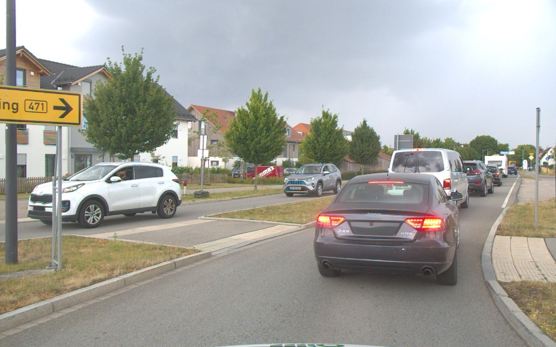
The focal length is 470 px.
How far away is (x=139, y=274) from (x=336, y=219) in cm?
284

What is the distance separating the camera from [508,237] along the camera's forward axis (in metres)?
9.55

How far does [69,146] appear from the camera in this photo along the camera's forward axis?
119 feet

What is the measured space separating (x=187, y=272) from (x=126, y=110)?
1717 centimetres

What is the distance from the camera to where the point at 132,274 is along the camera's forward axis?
6437mm

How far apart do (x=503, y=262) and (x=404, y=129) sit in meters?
70.9

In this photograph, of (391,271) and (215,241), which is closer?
(391,271)

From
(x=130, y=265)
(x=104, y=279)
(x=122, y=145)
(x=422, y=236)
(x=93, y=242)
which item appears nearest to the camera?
(x=422, y=236)

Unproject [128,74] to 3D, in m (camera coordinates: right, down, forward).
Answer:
(-7.41, -4.40, 22.48)

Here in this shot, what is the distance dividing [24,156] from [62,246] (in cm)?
2841

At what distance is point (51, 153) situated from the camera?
34.9 m

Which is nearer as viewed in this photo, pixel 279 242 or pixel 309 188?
pixel 279 242

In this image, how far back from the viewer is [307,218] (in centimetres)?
1319

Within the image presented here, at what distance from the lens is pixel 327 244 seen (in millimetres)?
5682

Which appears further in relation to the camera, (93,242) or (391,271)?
(93,242)

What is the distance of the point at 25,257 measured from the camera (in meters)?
7.80

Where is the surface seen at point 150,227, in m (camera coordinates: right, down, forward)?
(-3.35, 1.37, 11.84)

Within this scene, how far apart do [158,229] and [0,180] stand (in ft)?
84.5

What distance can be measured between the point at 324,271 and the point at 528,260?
3519mm

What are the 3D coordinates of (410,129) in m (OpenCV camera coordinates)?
(20.67, -6.36, 75.51)

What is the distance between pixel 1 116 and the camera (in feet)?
19.2

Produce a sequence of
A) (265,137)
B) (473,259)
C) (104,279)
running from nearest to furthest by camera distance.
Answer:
(104,279) → (473,259) → (265,137)

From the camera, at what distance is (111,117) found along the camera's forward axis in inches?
845
